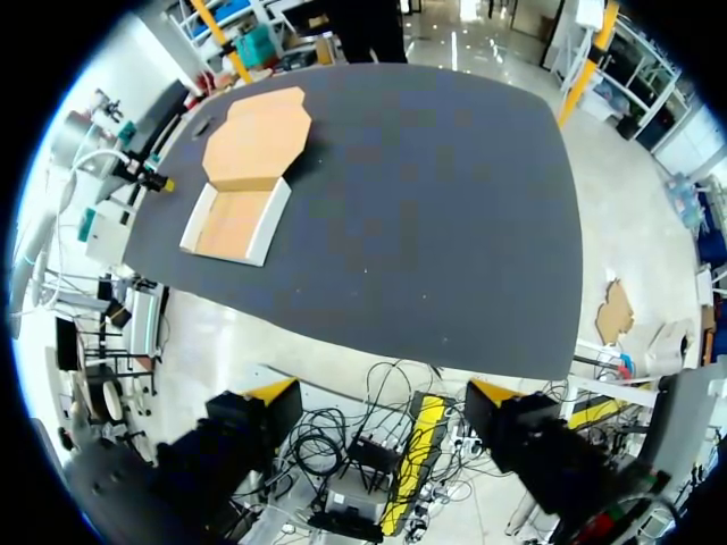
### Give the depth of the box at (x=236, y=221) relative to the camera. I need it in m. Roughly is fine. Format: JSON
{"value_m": 0.36}

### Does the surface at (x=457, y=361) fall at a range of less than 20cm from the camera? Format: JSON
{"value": false}

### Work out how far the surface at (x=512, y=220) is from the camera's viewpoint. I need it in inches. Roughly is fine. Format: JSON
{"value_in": 12}

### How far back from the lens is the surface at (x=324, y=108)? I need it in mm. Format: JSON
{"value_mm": 401}

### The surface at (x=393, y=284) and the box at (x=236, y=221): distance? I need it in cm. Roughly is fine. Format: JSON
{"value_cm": 31}

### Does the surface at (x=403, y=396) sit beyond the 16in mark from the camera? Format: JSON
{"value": true}

